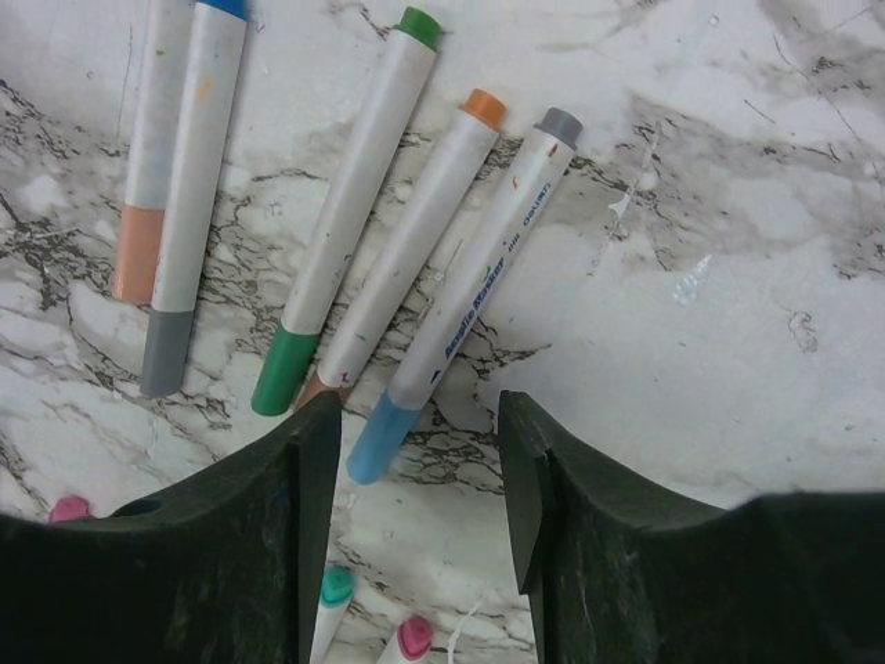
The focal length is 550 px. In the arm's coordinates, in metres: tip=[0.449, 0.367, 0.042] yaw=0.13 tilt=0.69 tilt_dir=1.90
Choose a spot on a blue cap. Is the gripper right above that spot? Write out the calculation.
Blue cap: at (389, 425)
Spot straight below the gripper: (427, 389)
Offset right in the image ≈ -0.012 m
Offset up in the image ≈ -0.012 m
Image right, in the arm's axes = (cos(yaw), sin(yaw)) = (cos(0.13), sin(0.13)) = (0.992, 0.130)
Image up, in the arm's axes = (-sin(yaw), cos(yaw)) = (-0.130, 0.992)
Move = offset right × image right + offset up × image up = -0.012 × (0.992, 0.130) + (-0.012) × (-0.130, 0.992) = (-0.010, -0.013) m
Target = tip + move = (0.449, 0.367) + (-0.010, -0.013) = (0.439, 0.354) m
Length of the move = √((-0.010)² + (-0.013)²) = 0.016 m
Lined up (within 0.02 m)? 0.016 < 0.02, so yes
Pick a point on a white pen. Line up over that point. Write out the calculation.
White pen: at (535, 172)
Spot straight below the gripper: (427, 389)
Offset right in the image ≈ 0.030 m
Offset up in the image ≈ 0.061 m
Image right, in the arm's axes = (cos(yaw), sin(yaw)) = (cos(0.13), sin(0.13)) = (0.992, 0.130)
Image up, in the arm's axes = (-sin(yaw), cos(yaw)) = (-0.130, 0.992)
Move = offset right × image right + offset up × image up = 0.030 × (0.992, 0.130) + 0.061 × (-0.130, 0.992) = (0.022, 0.064) m
Target = tip + move = (0.449, 0.367) + (0.022, 0.064) = (0.471, 0.431) m
Length of the move = √(0.022² + 0.064²) = 0.068 m
Lined up already (within 0.02 m)? 0.068 ≥ 0.02, so no
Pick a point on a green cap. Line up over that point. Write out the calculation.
Green cap: at (291, 353)
Spot straight below the gripper: (427, 389)
Offset right in the image ≈ -0.041 m
Offset up in the image ≈ 0.009 m
Image right, in the arm's axes = (cos(yaw), sin(yaw)) = (cos(0.13), sin(0.13)) = (0.992, 0.130)
Image up, in the arm's axes = (-sin(yaw), cos(yaw)) = (-0.130, 0.992)
Move = offset right × image right + offset up × image up = -0.041 × (0.992, 0.130) + 0.009 × (-0.130, 0.992) = (-0.042, 0.004) m
Target = tip + move = (0.449, 0.367) + (-0.042, 0.004) = (0.407, 0.371) m
Length of the move = √((-0.042)² + 0.004²) = 0.042 m
Lined up already (within 0.02 m)? 0.042 ≥ 0.02, so no
